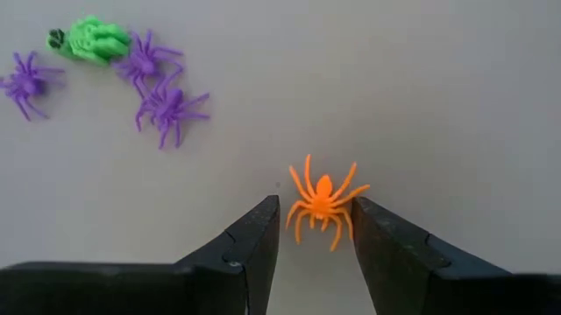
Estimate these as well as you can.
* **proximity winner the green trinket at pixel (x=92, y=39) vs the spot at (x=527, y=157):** spot at (x=527, y=157)
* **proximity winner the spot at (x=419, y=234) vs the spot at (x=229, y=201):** spot at (x=419, y=234)
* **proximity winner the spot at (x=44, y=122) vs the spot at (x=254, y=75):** spot at (x=254, y=75)
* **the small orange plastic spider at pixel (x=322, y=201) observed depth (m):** 0.10
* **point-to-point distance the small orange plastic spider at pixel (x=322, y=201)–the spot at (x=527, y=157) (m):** 0.07
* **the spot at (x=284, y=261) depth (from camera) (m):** 0.11
